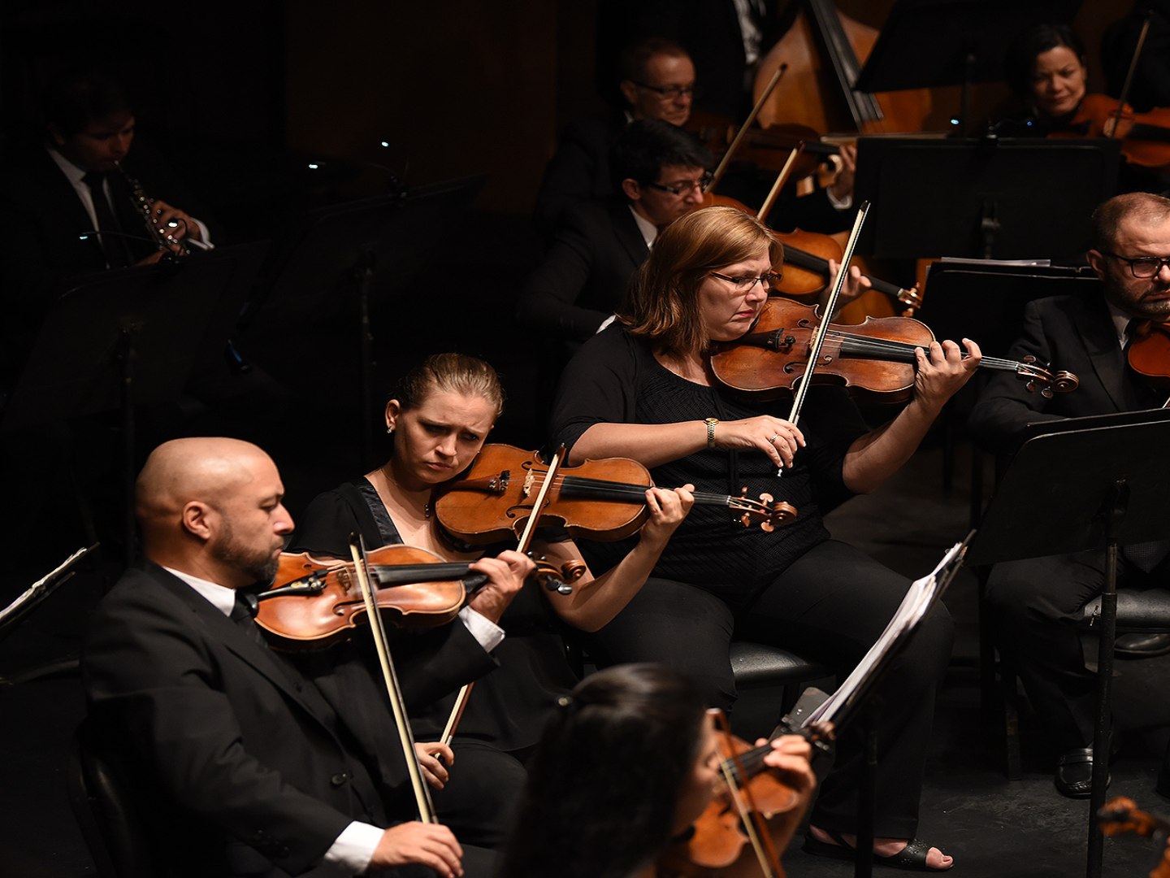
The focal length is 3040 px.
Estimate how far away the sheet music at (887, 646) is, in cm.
432.0
